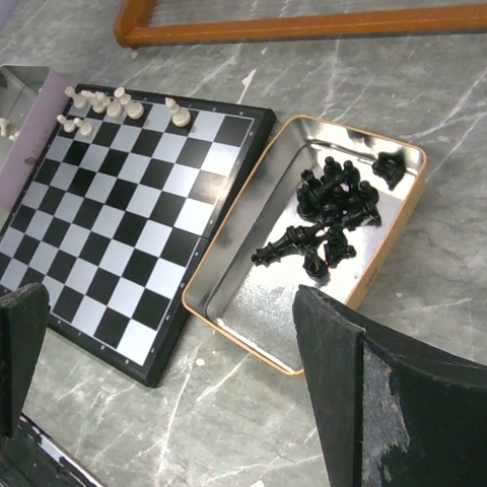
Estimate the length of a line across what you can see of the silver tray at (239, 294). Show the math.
True size: about 20.5 cm
Edges: (242, 346), (366, 132)
Apparent size = sqrt((366 - 242)^2 + (346 - 132)^2) = 247 px
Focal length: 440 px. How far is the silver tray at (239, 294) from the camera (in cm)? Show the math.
Distance = focal length * true size / apparent size = 440 * 20.5 / 247 = 36.5 cm
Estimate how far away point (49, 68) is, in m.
0.56
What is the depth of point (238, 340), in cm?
37.1
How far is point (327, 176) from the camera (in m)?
0.38
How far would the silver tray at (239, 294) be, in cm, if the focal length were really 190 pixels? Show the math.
Distance = focal length * true size / apparent size = 190 * 20.5 / 247 = 15.8 cm
